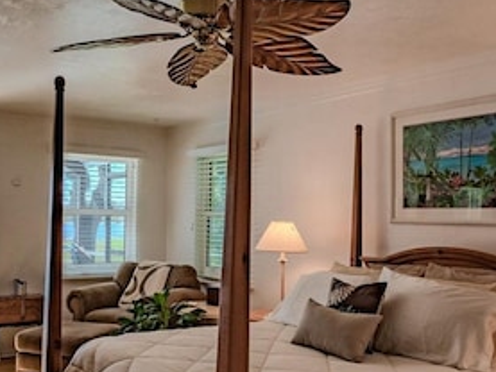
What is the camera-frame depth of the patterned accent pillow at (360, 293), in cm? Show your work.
Edges: (328, 294), (383, 298)
Real span across the view ≈ 29.1 cm
Apparent span = √((383 − 328)² + (298 − 294)²) = 55 px
Focal length ≈ 570 px
Distance = focal length × real span / apparent span = 570 × 29.1 / 55 = 301.6 cm
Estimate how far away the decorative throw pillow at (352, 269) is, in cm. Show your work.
Edges: (331, 266), (380, 273)
Real span across the view ≈ 31.4 cm
Apparent span = √((380 − 331)² + (273 − 266)²) = 49 px
Distance = focal length × real span / apparent span = 570 × 31.4 / 49 = 365.3 cm
